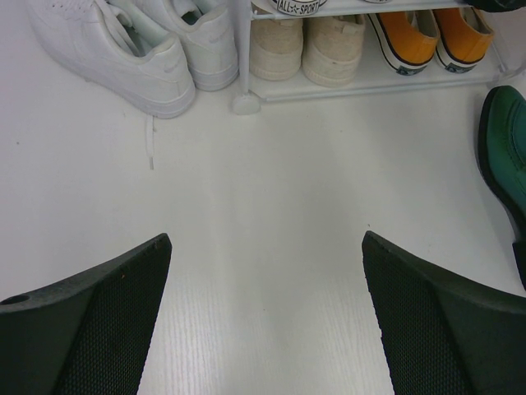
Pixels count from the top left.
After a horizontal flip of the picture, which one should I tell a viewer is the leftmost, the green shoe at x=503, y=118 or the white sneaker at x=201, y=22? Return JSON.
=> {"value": "the green shoe"}
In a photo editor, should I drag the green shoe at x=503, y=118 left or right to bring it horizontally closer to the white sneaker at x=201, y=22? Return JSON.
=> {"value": "left"}
